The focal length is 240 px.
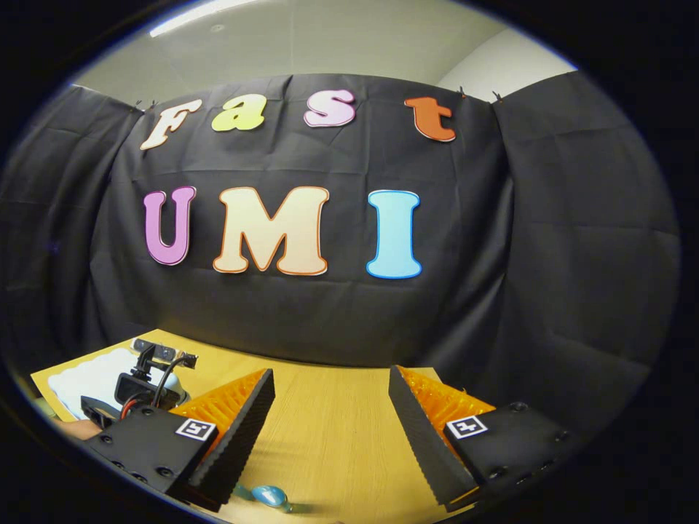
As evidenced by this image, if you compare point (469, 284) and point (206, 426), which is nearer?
point (206, 426)

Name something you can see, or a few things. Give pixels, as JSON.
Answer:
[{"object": "suitcase", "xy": [86, 378]}, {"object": "small blue skin care product", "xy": [270, 496]}]

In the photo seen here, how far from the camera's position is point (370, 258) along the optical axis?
71.0 centimetres

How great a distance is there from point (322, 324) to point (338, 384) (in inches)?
8.82

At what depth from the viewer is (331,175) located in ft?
2.38

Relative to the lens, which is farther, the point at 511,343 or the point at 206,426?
the point at 511,343

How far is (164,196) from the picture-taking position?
25.41 inches

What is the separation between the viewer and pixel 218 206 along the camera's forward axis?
673 mm

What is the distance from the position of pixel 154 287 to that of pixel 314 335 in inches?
25.75

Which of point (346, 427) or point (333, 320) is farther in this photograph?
point (333, 320)

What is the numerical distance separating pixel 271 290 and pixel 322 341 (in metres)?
0.25

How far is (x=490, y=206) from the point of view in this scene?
0.73 meters

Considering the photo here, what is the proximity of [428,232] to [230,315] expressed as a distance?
72.4 cm

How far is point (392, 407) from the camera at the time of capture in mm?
520

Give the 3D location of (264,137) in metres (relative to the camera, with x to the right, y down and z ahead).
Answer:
(-0.300, -0.519, 0.702)

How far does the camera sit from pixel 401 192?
28.46 inches

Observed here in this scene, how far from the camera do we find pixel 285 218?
695mm

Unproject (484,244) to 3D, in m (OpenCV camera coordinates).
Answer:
(0.487, -0.075, 0.741)
